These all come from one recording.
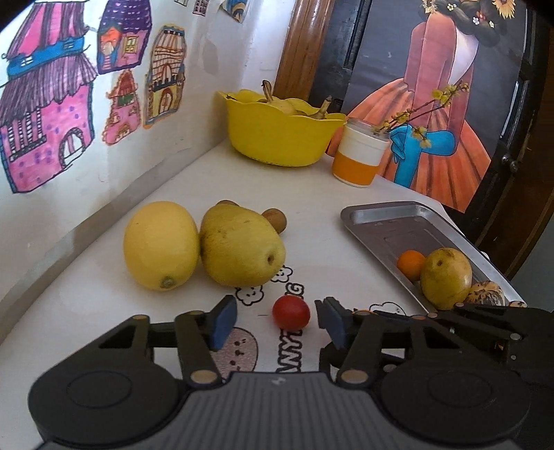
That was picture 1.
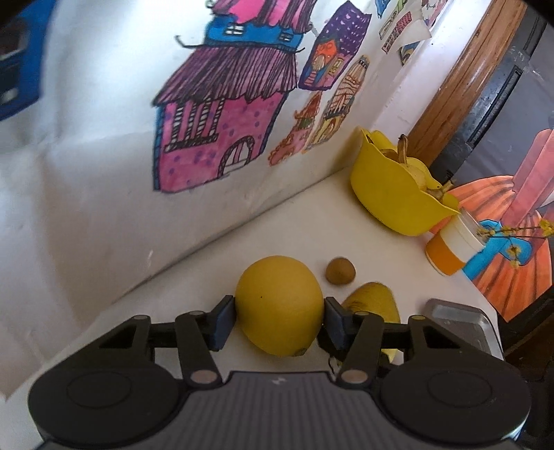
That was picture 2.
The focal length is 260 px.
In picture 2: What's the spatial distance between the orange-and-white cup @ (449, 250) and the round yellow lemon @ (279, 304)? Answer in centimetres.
About 36.0 cm, straight-line.
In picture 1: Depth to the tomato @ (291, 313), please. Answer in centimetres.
Roughly 15.3 cm.
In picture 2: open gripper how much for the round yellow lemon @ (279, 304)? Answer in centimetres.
4.6 cm wide.
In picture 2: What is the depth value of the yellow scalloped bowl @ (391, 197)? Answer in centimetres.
32.5 cm from the camera.
